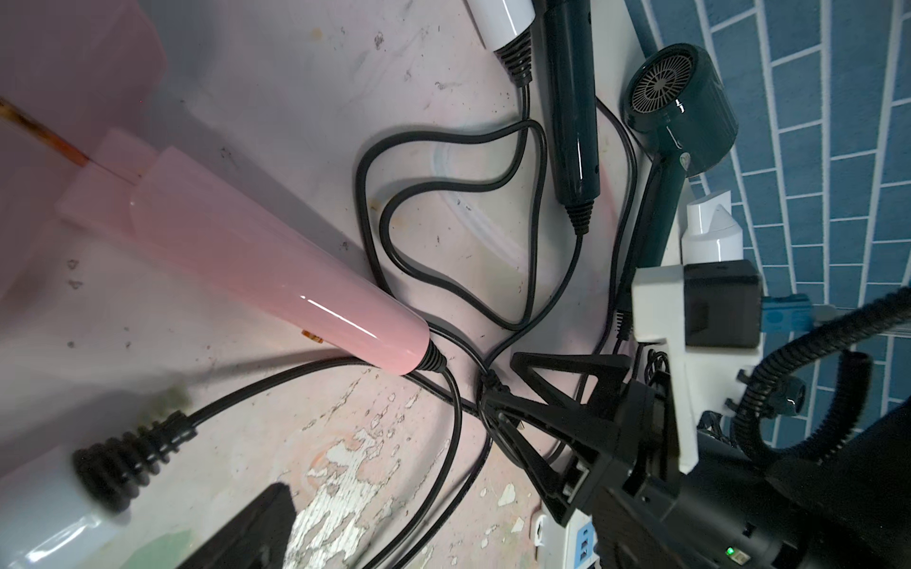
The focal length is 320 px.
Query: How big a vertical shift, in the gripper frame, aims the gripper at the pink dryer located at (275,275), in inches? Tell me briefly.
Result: Looks like 1.7 in up.
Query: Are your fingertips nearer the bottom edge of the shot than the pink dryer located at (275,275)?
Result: Yes.
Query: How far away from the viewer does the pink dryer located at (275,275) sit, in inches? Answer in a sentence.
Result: It's 4.7 in away.
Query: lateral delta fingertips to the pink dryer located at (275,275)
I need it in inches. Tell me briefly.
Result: 2.5 in left.
